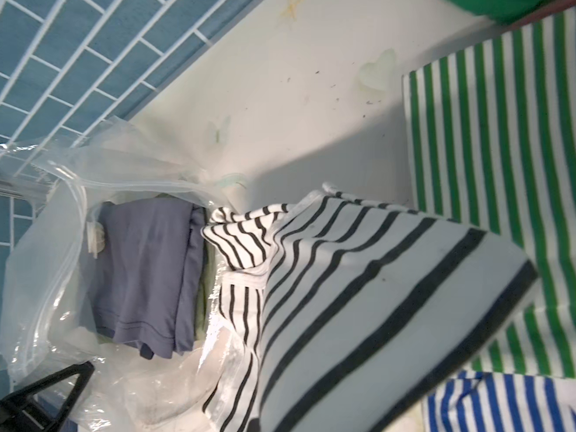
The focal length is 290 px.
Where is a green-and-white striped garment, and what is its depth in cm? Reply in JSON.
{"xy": [547, 118], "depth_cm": 18.4}
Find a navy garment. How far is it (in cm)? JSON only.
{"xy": [151, 260], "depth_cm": 34.8}
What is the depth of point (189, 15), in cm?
38.2
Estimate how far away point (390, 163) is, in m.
0.253
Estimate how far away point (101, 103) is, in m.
0.498
